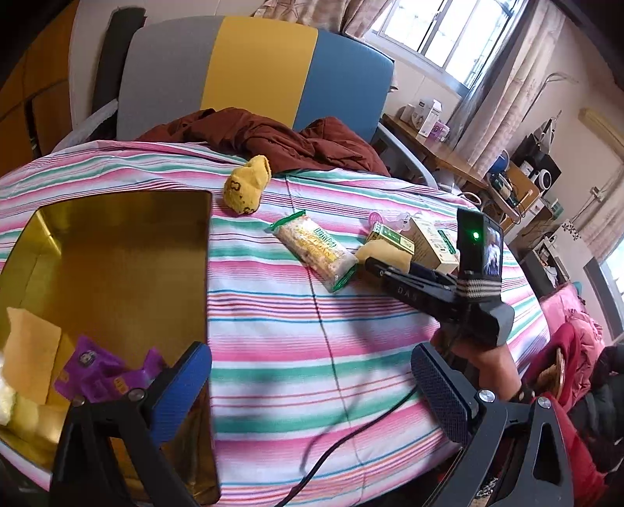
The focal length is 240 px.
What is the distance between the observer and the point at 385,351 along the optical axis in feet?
0.785

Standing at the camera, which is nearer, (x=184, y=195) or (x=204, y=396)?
(x=204, y=396)

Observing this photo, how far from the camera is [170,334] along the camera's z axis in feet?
0.603

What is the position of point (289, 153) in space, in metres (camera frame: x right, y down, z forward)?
(-0.036, -0.208, 0.381)

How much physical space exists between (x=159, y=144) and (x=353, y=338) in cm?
45.7

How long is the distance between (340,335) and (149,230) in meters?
0.250

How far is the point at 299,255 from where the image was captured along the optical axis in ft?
0.907

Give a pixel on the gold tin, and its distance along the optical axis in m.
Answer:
(117, 249), 0.209 m

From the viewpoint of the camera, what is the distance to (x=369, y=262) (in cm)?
27.7

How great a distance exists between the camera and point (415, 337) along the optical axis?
26.5 cm

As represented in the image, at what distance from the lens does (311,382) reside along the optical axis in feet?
0.641

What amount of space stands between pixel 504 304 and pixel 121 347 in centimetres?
36.1

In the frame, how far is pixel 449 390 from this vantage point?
70mm

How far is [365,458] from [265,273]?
0.210m

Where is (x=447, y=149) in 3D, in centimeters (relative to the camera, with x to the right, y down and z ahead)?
(80.6, -72.8, 110.7)

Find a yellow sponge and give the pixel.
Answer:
(31,354)

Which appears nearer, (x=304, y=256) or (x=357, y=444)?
(x=357, y=444)

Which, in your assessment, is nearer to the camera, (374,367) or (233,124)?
(374,367)

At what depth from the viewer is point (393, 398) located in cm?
20.6
